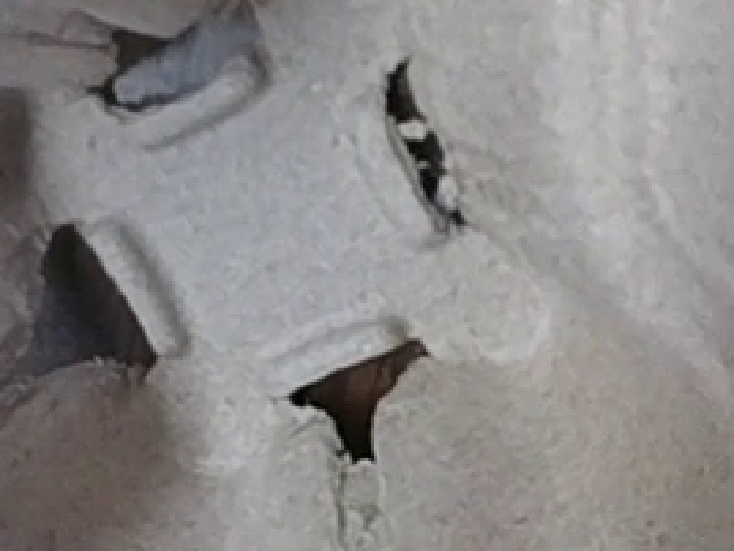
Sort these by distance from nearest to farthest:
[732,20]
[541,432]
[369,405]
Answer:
[732,20], [541,432], [369,405]

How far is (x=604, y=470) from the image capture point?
0.292ft

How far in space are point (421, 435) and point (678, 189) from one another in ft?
0.170

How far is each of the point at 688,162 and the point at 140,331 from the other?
0.078m

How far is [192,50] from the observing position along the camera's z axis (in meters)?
0.103

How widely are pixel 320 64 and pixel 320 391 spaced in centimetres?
4.2

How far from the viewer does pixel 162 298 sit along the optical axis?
11.6 centimetres

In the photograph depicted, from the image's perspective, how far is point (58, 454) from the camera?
10.4cm

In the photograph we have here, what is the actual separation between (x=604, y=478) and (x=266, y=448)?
0.047 metres

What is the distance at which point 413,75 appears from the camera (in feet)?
0.330

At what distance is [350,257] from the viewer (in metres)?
0.113

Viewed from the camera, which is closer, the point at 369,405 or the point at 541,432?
the point at 541,432

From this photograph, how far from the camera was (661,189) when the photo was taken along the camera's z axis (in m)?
0.064

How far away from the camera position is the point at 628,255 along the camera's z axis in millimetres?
69

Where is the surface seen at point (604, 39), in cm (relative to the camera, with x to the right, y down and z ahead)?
(1.7, -1.7, 6.3)

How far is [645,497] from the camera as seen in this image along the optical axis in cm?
8.4

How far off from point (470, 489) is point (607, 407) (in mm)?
17

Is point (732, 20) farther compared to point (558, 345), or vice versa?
point (558, 345)

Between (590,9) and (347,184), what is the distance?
0.166 feet

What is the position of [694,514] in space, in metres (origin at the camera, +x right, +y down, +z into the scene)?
(0.030, 0.022, 0.079)

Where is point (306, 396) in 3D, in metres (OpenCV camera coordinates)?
(-0.008, 0.016, 0.119)

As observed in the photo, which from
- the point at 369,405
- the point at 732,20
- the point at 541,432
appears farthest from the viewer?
the point at 369,405

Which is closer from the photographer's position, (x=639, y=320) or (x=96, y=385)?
(x=639, y=320)
